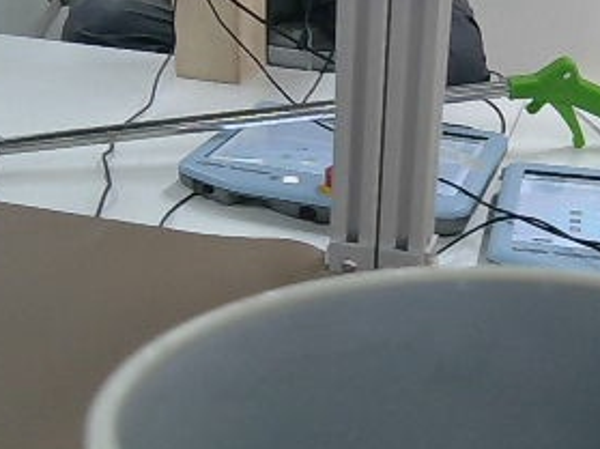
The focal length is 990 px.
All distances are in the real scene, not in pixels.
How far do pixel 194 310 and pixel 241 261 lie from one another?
0.065 metres

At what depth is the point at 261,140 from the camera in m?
1.046

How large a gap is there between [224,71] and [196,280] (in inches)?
28.10

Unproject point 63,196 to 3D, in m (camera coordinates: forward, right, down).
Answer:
(0.999, -0.231, -0.028)

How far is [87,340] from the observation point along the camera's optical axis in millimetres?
583

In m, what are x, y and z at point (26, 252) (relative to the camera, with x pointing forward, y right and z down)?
(0.680, -0.180, 0.018)

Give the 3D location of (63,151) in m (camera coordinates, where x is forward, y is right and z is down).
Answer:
(1.101, -0.255, -0.080)

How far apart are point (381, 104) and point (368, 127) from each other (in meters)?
0.017

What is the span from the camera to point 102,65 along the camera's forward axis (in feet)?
4.542

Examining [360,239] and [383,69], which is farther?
[360,239]

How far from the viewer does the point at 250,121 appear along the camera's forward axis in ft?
3.517

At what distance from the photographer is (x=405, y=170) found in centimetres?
59.6

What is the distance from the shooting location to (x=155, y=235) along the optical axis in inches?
27.61

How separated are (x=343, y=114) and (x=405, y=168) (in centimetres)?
4.9

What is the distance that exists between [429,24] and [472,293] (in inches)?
15.97

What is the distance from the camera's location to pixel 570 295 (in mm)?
167

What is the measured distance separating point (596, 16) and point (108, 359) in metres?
2.076

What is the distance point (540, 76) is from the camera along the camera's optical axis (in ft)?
3.499

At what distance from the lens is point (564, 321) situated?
16.8cm
